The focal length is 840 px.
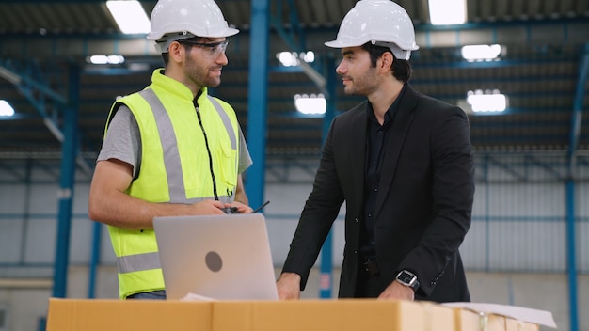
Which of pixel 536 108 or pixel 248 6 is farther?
pixel 536 108

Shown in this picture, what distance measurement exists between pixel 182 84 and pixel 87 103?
75.4 feet

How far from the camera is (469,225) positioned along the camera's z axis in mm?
3732

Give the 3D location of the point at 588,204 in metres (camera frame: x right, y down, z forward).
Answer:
(9.64, 1.28, 27.52)

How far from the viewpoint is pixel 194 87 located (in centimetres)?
433

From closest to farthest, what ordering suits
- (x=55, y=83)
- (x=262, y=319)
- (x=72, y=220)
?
(x=262, y=319)
(x=55, y=83)
(x=72, y=220)

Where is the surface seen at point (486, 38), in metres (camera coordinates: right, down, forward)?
(4.31, -2.86, 18.80)

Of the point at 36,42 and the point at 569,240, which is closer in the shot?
the point at 36,42

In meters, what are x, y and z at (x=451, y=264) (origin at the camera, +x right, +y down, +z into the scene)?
(0.73, 0.46, 3.90)

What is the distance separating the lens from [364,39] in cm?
405

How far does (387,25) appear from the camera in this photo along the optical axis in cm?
407

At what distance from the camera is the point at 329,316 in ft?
7.54

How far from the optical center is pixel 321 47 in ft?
64.0

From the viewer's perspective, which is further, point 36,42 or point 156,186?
point 36,42

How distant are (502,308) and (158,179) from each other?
1744mm

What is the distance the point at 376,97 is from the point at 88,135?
2618 cm

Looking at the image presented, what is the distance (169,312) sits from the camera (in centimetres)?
249

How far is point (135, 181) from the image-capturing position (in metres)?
3.99

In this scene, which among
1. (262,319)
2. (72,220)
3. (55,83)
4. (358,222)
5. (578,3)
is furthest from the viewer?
(72,220)

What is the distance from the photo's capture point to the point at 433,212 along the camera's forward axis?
391 cm

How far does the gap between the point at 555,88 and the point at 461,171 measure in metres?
20.9

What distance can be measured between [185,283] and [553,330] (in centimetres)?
2633

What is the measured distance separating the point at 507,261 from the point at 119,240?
84.8ft
